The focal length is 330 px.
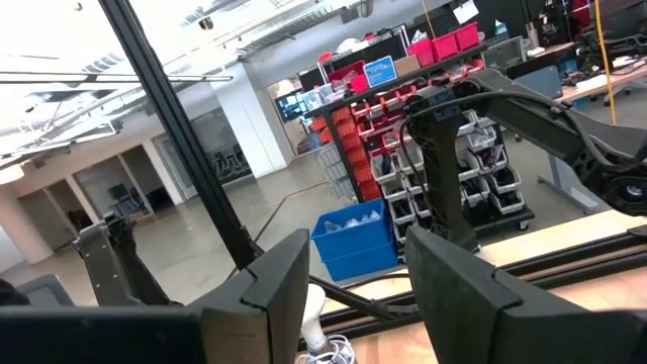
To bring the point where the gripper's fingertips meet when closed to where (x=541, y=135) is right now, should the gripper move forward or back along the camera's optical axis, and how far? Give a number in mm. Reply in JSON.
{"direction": "forward", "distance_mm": 239}

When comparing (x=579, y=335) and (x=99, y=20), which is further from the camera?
(x=99, y=20)

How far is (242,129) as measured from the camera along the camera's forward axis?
5628 millimetres

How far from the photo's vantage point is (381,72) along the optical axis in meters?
2.03

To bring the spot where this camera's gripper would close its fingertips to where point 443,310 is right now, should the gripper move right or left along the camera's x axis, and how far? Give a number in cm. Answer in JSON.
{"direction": "right", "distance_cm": 1.8}

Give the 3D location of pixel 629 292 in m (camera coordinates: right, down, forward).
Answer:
(0.476, 0.171, 0.509)

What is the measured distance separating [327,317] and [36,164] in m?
6.34

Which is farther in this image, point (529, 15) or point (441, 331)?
point (529, 15)

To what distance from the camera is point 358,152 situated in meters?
2.60

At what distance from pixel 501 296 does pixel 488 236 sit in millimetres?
2348

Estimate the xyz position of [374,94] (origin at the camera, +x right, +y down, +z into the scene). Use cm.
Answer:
(32.0, -58.5, 214.1)

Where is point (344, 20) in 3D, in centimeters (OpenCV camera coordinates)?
(28.3, -248.7, 496.5)

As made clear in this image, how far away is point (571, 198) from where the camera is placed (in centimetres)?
216.8

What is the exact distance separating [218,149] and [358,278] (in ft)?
13.60

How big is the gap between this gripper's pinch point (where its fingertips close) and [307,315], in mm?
451

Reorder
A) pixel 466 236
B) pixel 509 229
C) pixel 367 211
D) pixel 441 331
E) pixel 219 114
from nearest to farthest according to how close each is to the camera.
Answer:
pixel 441 331 < pixel 466 236 < pixel 509 229 < pixel 367 211 < pixel 219 114

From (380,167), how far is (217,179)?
1788 millimetres

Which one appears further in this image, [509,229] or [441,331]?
[509,229]

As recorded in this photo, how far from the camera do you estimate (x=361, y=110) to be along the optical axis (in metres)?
2.27

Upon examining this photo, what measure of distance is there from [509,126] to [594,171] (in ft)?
0.31

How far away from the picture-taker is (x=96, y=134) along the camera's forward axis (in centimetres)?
511.7

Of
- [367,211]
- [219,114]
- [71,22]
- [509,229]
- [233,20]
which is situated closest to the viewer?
[509,229]

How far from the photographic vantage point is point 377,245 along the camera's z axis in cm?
230.9

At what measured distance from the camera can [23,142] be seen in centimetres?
468.9

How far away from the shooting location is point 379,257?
232.5 centimetres

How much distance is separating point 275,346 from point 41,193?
685.2 centimetres

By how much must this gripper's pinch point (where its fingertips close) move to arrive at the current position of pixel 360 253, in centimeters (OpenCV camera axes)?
(23.9, 48.0, 224.2)
